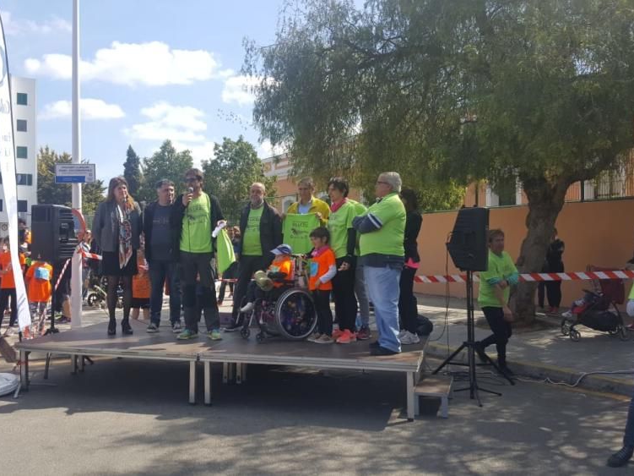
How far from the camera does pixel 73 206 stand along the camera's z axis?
34.1ft

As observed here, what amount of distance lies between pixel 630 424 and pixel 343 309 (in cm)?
333

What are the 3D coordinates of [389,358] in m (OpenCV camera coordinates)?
(0.69, 1.16, 6.14)

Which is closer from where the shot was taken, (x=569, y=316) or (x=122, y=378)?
(x=122, y=378)

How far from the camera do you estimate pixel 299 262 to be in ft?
24.6

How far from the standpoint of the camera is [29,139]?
59605 millimetres

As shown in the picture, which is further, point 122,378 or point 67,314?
point 67,314

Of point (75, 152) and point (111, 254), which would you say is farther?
point (75, 152)

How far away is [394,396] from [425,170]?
4.88 metres

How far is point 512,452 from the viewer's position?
5257mm

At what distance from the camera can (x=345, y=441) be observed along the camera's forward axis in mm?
5444

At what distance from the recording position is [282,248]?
7.38m

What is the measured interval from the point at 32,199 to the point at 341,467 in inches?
2303

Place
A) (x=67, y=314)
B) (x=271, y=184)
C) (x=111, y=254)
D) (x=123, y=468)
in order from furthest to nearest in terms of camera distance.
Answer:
(x=271, y=184)
(x=67, y=314)
(x=111, y=254)
(x=123, y=468)

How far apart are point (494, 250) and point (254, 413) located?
3.57 meters

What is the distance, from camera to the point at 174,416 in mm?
6155

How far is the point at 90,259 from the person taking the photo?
13562mm

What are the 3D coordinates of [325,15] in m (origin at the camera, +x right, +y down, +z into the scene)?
(0.15, -3.94, 11.27)

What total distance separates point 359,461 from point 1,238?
33.3 feet

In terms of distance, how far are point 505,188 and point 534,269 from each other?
1.49 m

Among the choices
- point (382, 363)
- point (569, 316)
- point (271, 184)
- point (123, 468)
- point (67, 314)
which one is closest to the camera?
point (123, 468)

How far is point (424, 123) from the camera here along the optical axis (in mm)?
11035

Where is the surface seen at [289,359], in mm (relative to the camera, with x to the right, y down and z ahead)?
(-265, 1187, 6167)
